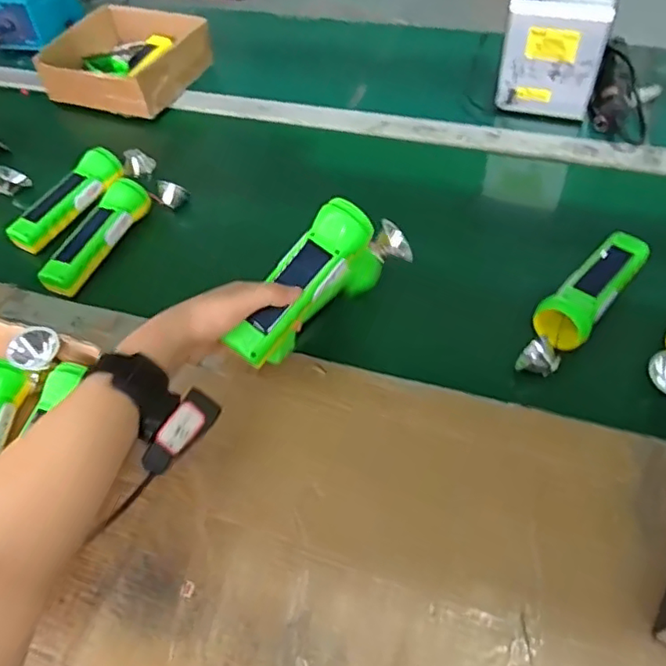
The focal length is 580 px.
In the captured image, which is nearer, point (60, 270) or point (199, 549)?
point (199, 549)

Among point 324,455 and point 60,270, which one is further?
point 60,270

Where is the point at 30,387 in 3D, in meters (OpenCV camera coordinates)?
(-0.281, 0.051, 0.540)

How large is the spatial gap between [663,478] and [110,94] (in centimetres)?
84.3

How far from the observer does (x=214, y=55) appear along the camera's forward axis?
99.3 centimetres

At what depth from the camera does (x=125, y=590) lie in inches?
18.16

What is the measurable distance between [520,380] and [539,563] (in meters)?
0.18

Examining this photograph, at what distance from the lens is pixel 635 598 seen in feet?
1.38

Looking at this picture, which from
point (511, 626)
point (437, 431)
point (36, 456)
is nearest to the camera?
point (36, 456)

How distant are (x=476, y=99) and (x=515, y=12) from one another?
0.504 ft

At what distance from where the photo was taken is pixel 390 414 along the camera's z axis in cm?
55.6

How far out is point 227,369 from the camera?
57.1 centimetres

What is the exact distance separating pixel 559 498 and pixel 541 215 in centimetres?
60.3

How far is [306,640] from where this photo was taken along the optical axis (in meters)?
0.43

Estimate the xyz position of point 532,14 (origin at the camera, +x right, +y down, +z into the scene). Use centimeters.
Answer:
(24.9, -39.7, 72.6)

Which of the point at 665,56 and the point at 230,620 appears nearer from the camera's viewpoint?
the point at 230,620

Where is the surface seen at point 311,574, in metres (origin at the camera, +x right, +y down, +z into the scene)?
(-0.017, 0.192, 0.458)

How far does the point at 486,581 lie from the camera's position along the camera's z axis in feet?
1.46

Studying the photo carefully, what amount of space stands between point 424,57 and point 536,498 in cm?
72.3

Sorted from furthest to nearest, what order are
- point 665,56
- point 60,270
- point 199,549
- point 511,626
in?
point 665,56, point 60,270, point 199,549, point 511,626

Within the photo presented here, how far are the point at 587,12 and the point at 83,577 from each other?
81.6 centimetres

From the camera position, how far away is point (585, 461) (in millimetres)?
484

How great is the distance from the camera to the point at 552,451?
497 millimetres
